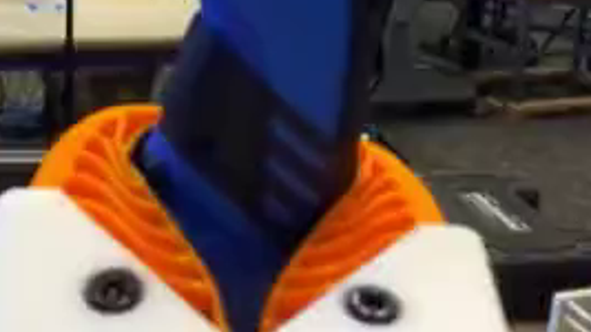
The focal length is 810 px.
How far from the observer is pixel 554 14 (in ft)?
13.94

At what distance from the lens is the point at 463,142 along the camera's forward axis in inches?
139.77

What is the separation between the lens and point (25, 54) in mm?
1989

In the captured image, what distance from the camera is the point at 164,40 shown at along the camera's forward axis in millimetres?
2216

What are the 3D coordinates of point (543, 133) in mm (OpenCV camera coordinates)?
(1106, -154, 3753)

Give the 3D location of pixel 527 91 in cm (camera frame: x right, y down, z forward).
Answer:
(113.4, -37.4, 407.2)

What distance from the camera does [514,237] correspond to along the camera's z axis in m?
0.84

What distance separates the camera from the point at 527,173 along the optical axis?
3.29 metres

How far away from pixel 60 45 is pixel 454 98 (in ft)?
7.52

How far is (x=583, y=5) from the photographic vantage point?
3.83 metres

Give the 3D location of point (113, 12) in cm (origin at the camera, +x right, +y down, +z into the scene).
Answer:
(-56.6, -47.8, 245.0)

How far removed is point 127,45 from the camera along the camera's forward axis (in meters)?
2.19

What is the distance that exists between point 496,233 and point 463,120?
3055 millimetres

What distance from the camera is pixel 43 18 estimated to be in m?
2.20

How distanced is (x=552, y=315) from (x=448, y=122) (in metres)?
3.07
